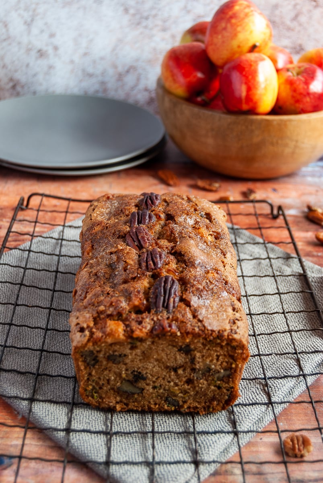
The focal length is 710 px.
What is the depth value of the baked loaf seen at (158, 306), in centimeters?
48.6 cm
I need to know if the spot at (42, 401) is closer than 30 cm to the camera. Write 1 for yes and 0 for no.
0
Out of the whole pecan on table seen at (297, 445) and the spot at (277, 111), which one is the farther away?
the spot at (277, 111)
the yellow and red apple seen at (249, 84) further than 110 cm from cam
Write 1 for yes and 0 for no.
0
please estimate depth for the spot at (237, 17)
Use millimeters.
720 mm
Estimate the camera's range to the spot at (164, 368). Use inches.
19.3 in
